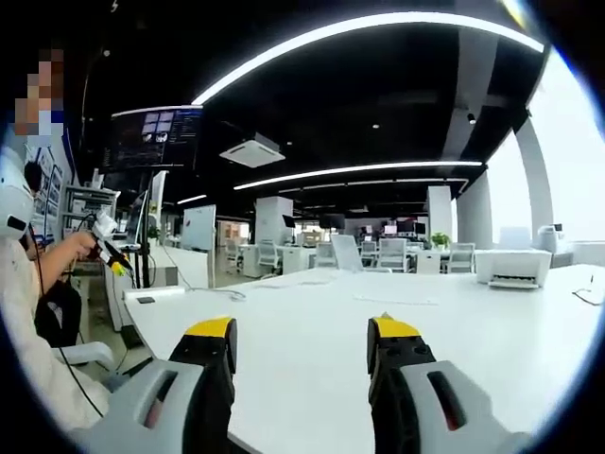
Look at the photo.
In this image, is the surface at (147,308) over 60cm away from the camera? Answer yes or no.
No
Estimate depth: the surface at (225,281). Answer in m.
3.840m
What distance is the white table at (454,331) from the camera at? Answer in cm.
28.9cm
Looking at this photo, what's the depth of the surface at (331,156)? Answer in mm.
4031mm
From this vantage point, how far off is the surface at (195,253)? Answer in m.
1.994m
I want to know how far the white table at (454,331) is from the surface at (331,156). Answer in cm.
415.6cm
